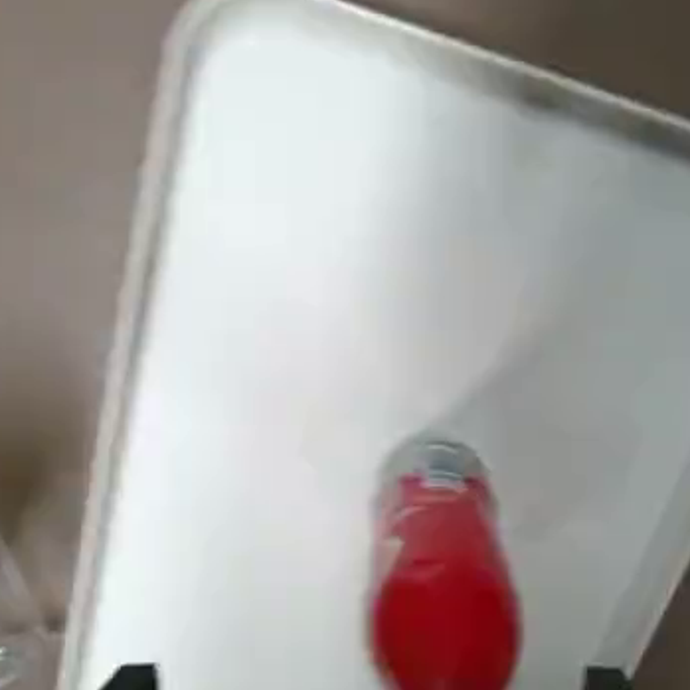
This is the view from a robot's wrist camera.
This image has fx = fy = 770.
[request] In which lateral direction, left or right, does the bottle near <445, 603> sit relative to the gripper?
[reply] Right.
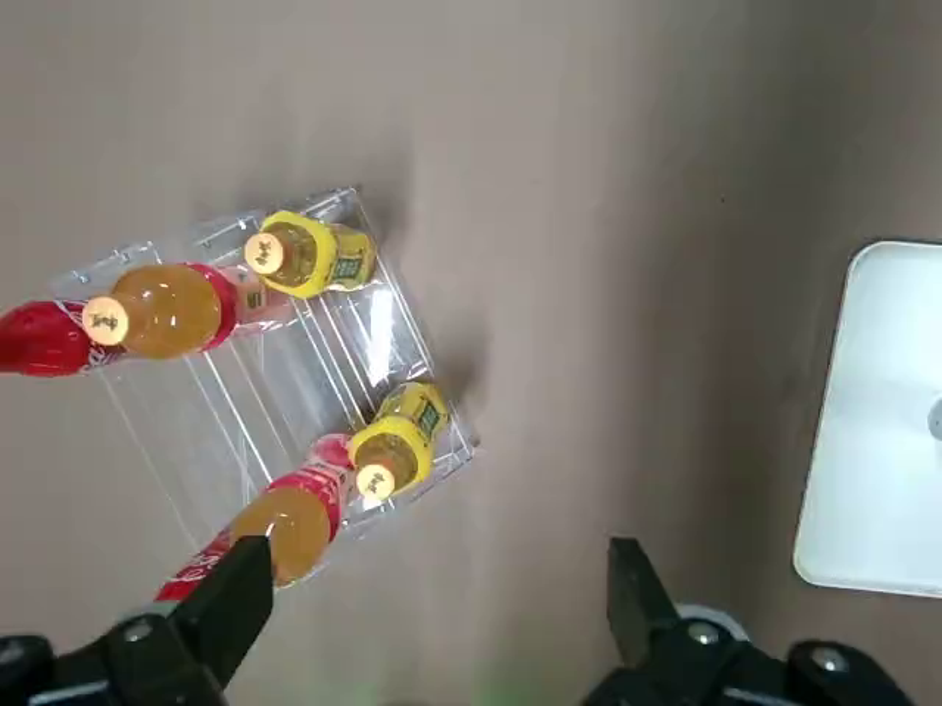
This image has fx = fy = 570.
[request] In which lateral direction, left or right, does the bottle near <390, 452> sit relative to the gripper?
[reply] Left.
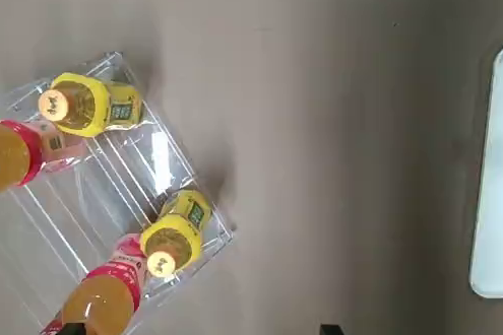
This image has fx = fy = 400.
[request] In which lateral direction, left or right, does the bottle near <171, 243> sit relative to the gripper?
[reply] Left.
